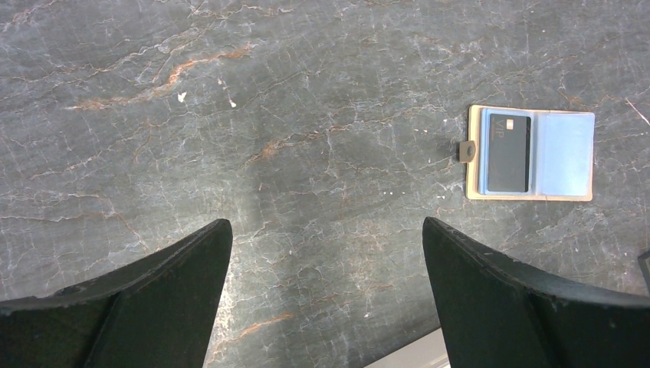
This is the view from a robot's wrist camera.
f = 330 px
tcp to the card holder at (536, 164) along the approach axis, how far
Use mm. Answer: 175 mm
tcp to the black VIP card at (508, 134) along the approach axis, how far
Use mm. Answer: 195 mm
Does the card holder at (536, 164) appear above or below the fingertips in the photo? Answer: Above
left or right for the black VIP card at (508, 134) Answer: Right
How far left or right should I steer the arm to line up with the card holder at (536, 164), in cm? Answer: Right 23.8 cm
